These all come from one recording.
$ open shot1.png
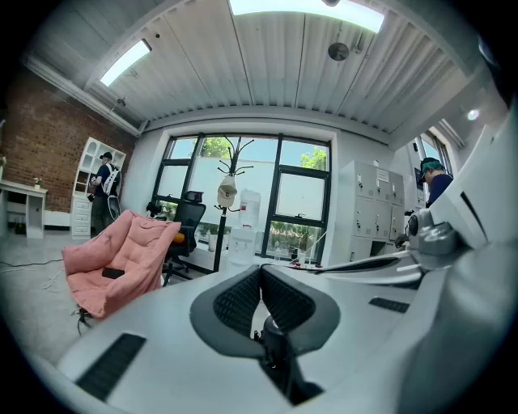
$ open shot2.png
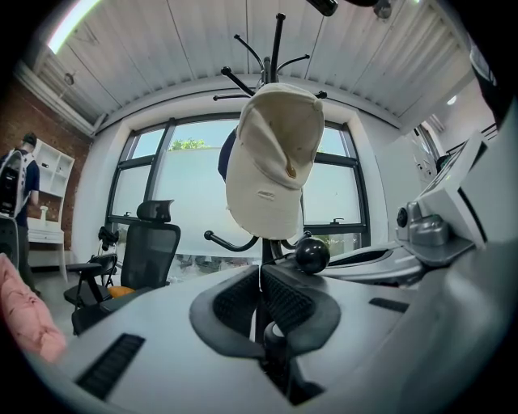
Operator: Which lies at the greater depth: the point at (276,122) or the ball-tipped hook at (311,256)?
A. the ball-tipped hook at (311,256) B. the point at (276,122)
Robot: B
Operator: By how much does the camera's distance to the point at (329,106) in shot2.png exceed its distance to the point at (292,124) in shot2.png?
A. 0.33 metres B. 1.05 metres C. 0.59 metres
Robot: B
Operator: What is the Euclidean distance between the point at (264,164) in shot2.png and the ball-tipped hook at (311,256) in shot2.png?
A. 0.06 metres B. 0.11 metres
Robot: B
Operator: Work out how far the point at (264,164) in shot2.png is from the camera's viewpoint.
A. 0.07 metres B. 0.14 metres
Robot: B
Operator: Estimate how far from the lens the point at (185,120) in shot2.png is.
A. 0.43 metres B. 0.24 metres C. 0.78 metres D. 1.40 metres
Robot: D
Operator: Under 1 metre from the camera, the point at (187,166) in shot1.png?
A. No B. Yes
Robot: A
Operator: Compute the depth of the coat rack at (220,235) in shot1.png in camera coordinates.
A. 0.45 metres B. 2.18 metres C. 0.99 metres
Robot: C
